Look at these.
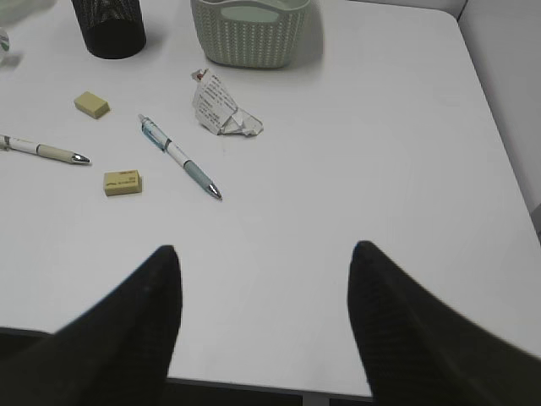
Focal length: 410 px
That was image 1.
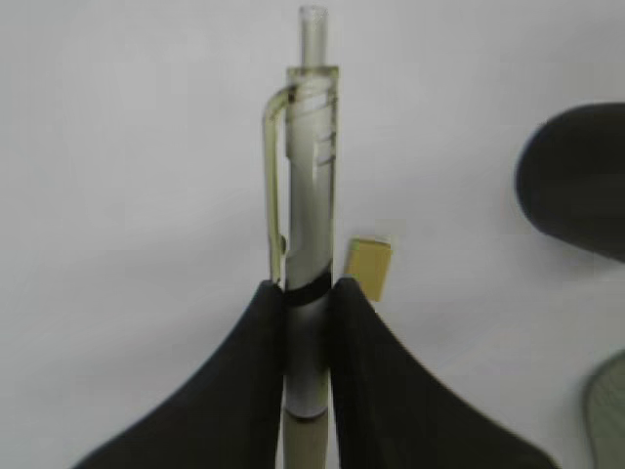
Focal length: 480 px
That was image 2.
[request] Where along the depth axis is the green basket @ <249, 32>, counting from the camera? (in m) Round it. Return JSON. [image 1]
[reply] {"value_m": 0.49}
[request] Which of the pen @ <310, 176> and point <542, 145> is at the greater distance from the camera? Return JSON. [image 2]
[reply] {"value": "point <542, 145>"}
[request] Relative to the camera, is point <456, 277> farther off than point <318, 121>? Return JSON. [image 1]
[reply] {"value": false}
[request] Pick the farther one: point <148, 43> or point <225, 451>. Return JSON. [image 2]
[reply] {"value": "point <148, 43>"}
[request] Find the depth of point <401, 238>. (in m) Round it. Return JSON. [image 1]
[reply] {"value_m": 0.40}
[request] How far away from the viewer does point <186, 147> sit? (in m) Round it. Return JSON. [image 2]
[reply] {"value_m": 0.25}
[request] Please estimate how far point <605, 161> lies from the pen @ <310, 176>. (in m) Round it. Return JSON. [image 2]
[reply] {"value_m": 0.15}
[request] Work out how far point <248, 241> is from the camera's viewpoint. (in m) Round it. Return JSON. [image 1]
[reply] {"value_m": 0.38}
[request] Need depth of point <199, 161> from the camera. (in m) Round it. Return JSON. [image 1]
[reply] {"value_m": 0.44}
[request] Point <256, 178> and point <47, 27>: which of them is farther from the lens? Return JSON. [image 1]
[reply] {"value": "point <47, 27>"}
